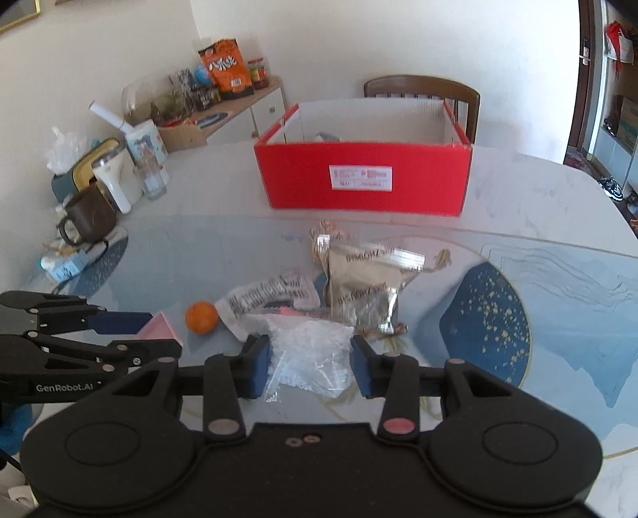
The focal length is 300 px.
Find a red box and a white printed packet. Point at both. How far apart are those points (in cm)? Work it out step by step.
Red box: at (402, 155), depth ≈ 32.0 cm
White printed packet: at (293, 286), depth ≈ 31.9 cm
Offset across the image ≈ 19.8 cm
Depth offset = 32.0 - 31.9 = 0.1 cm
Distance = √(offset across the image² + depth offset²) = √(19.8² + 0.1²) = 19.8 cm
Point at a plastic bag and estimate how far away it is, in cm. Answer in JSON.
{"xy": [311, 349], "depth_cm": 13.3}
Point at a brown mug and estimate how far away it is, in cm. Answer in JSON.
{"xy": [89, 211], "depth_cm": 45.6}
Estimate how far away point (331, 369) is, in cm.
13.1
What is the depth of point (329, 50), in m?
0.936
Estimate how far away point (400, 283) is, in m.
0.248
